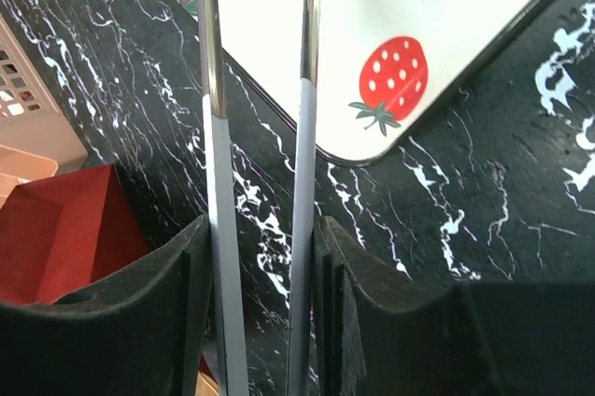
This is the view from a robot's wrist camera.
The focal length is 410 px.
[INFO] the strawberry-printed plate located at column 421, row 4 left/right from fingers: 8.6 cm right.
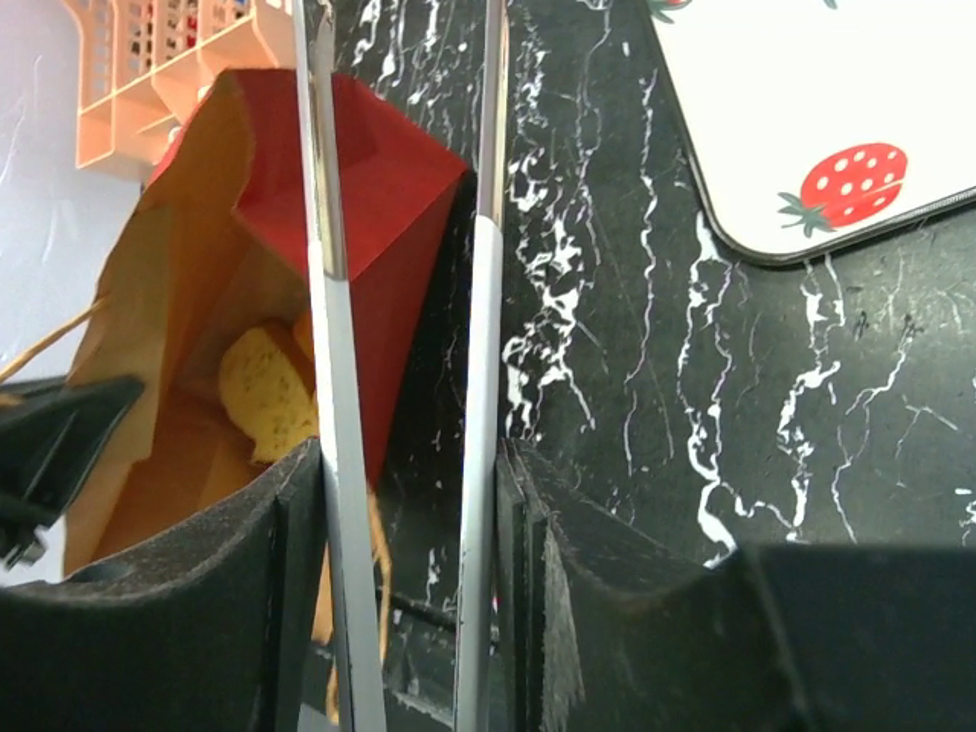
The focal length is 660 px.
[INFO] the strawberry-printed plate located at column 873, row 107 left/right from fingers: 23.8 cm right.
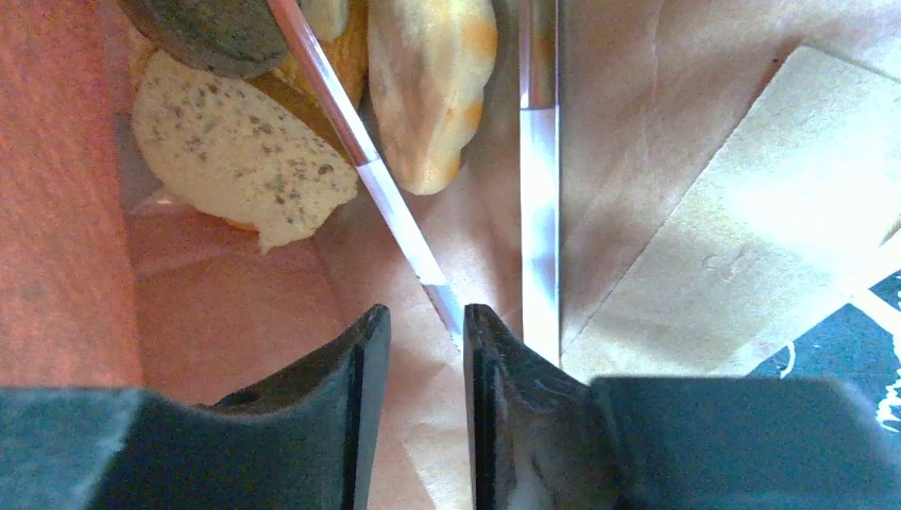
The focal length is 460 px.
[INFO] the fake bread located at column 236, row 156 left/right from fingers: 9.5 cm left.
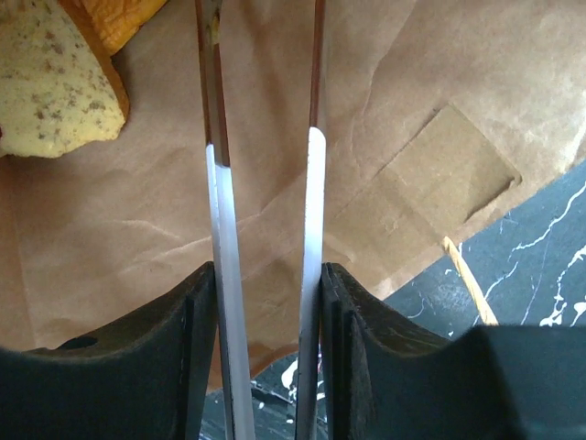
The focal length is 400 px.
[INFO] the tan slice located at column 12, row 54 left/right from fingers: 13.1 cm left.
